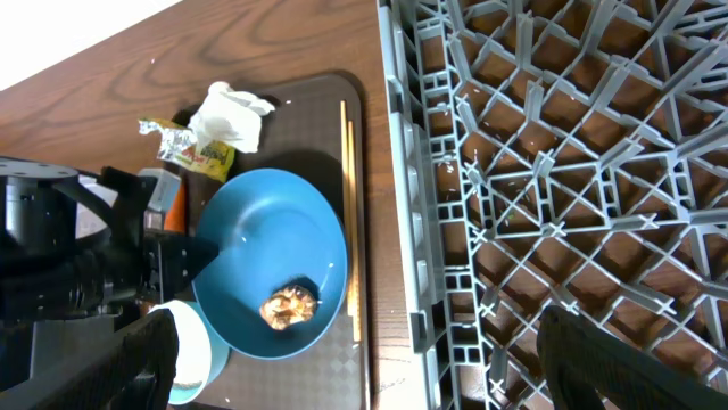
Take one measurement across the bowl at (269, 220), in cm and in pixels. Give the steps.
Real span ~ 20.2 cm
Edges: (265, 358), (277, 170)
Span in pixels = sqrt((277 - 265)**2 + (358 - 170)**2) = 188 px
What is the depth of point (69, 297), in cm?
29.2
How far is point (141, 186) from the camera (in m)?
0.35
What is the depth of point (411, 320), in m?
0.28
